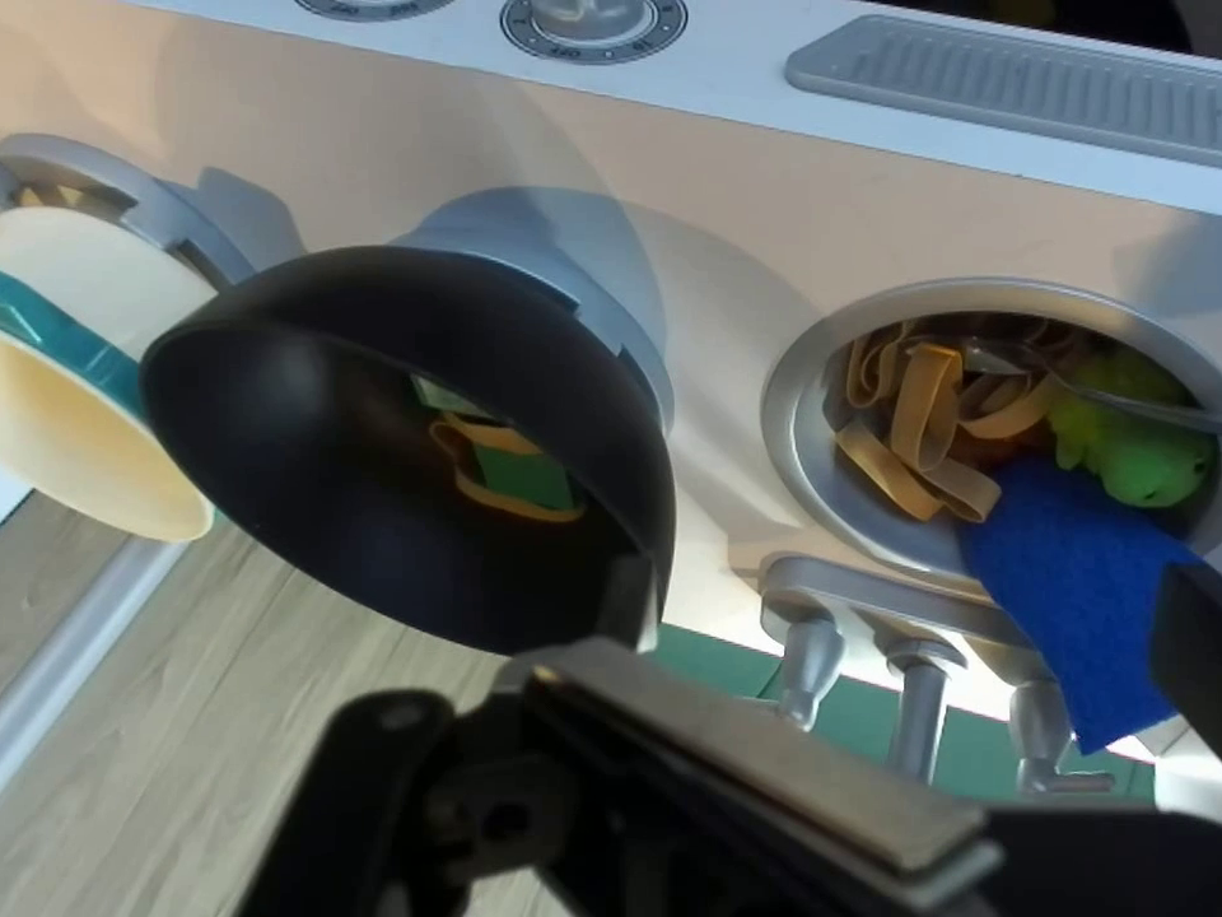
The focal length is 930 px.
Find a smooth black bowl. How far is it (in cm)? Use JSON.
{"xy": [289, 418], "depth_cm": 31.3}
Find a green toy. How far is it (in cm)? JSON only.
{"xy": [1150, 460], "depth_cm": 30.2}
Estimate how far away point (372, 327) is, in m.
0.230
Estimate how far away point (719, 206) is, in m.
0.276
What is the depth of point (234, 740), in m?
1.291
